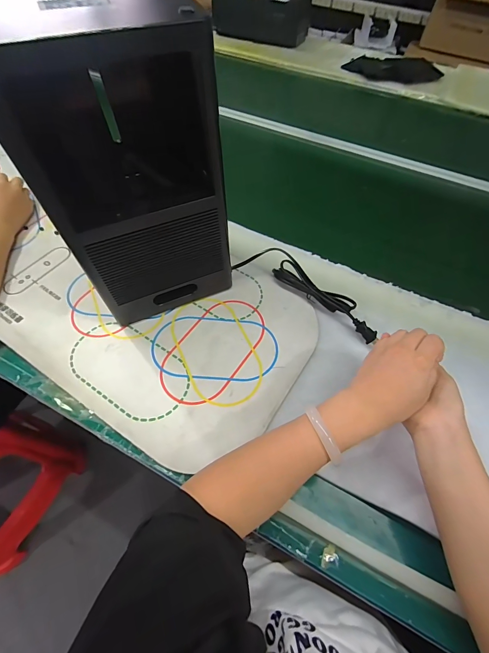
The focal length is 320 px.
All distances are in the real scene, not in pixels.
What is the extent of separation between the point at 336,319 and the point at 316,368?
0.314ft

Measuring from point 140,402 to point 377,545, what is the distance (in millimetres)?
339

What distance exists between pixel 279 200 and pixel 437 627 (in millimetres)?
1085

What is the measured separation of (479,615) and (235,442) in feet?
0.944

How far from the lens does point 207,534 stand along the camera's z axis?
26.8 cm

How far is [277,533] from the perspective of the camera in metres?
0.376

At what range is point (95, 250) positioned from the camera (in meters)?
0.387

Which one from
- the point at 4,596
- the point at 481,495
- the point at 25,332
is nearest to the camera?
the point at 481,495

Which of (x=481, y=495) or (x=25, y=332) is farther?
(x=25, y=332)

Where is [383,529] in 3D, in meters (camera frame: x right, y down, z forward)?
(0.161, 0.233, 0.369)

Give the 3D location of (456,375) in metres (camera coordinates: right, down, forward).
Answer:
(0.325, 0.074, 0.475)

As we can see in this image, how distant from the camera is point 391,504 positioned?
0.372 m

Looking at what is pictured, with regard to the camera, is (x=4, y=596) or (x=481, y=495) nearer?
(x=481, y=495)

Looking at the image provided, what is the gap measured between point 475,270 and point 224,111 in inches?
37.26

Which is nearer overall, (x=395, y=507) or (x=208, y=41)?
(x=208, y=41)

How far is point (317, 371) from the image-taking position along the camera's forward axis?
465 mm

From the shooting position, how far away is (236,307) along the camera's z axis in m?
0.529

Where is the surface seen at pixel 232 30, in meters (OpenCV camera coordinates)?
(-0.048, -1.276, 1.345)

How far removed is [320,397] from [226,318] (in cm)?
19.1

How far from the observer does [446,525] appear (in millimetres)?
316

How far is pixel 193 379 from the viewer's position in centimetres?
46.6

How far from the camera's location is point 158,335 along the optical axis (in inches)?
19.87

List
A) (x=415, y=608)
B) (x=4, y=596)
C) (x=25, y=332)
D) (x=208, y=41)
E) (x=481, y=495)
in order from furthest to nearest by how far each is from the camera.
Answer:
1. (x=4, y=596)
2. (x=25, y=332)
3. (x=415, y=608)
4. (x=481, y=495)
5. (x=208, y=41)
